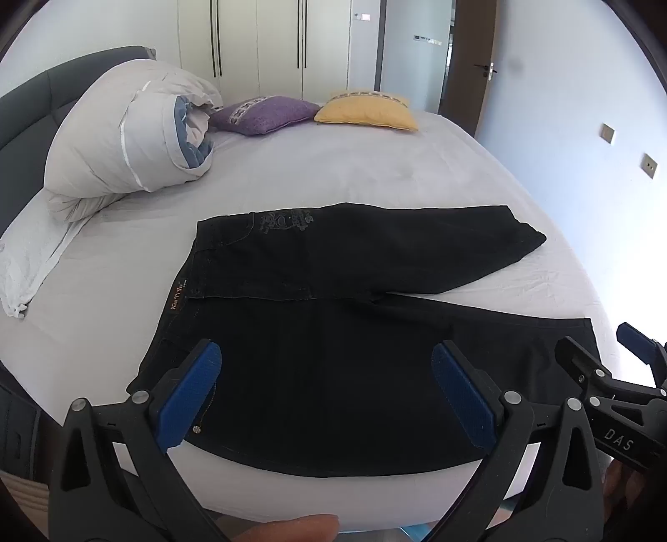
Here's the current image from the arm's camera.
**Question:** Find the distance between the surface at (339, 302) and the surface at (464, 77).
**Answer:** About 2622 millimeters apart.

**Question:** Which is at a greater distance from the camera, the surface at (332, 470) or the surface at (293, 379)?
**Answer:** That would be the surface at (293, 379).

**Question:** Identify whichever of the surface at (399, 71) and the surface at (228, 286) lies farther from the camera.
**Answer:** It would be the surface at (399, 71).

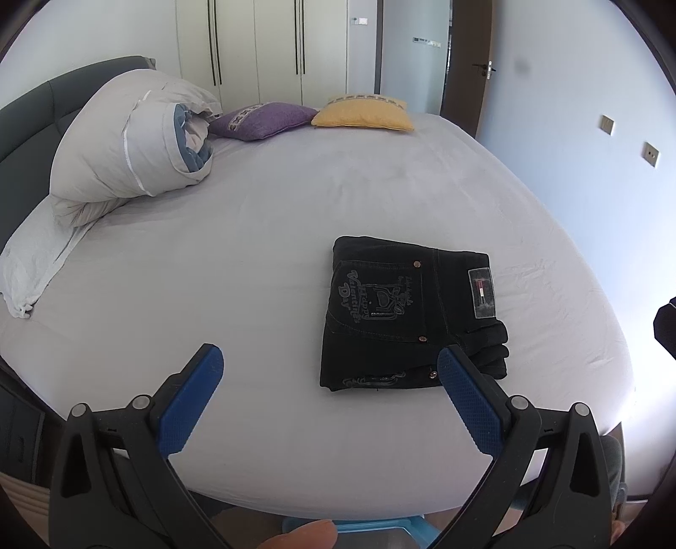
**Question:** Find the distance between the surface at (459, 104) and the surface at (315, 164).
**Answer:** About 2237 millimeters apart.

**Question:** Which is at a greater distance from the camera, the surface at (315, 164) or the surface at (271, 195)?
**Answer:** That would be the surface at (315, 164).

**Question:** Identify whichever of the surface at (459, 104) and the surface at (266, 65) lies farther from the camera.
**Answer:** It would be the surface at (459, 104).

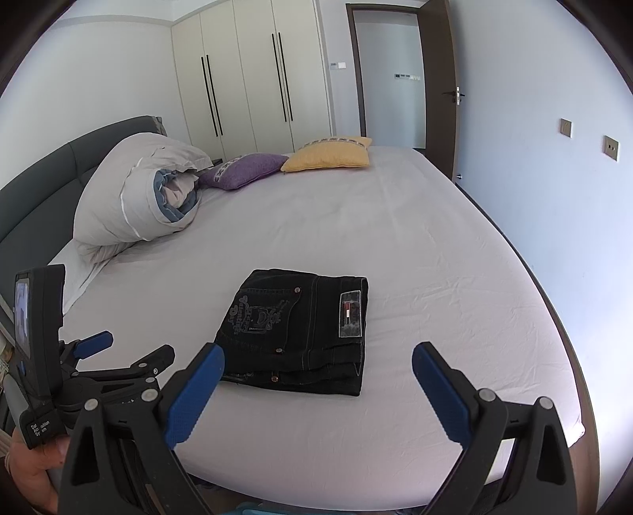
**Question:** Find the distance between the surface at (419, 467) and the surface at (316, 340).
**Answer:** About 254 millimeters apart.

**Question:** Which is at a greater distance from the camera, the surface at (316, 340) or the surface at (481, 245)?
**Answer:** That would be the surface at (481, 245).

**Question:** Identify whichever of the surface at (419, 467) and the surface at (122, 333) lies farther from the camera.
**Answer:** It would be the surface at (122, 333).

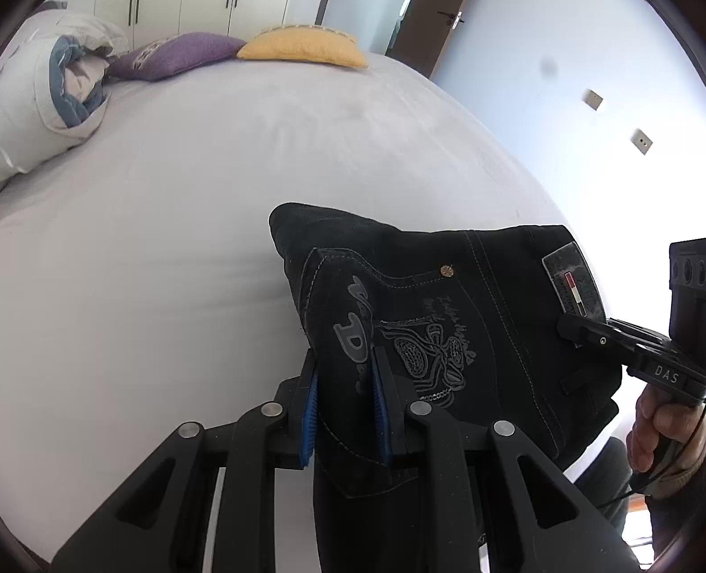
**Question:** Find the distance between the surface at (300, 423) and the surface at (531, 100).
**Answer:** About 1751 millimeters apart.

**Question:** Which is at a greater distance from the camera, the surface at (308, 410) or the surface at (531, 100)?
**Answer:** That would be the surface at (531, 100).

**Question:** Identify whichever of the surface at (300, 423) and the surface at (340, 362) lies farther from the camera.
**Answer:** It would be the surface at (340, 362).

